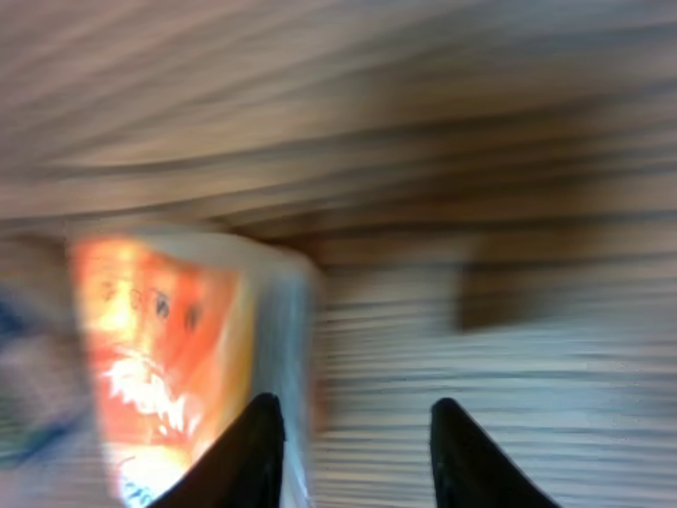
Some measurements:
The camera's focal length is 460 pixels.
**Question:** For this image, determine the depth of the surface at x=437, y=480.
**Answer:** I'd estimate 8.5 cm.

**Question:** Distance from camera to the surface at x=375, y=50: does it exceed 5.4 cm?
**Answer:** yes

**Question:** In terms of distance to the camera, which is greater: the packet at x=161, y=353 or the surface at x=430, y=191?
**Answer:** The packet at x=161, y=353, it's more distant.

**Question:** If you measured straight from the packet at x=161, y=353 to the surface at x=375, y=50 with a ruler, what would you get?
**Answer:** 9.4 cm or so.

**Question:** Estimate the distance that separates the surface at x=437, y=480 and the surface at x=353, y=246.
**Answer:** I'd say 5.4 cm.

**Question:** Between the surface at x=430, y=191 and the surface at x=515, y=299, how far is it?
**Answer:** Around 3.2 cm, point to point.

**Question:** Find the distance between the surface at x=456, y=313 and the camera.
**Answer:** It's 10.9 cm away.

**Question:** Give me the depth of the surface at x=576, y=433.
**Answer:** I'd say 10.9 cm.

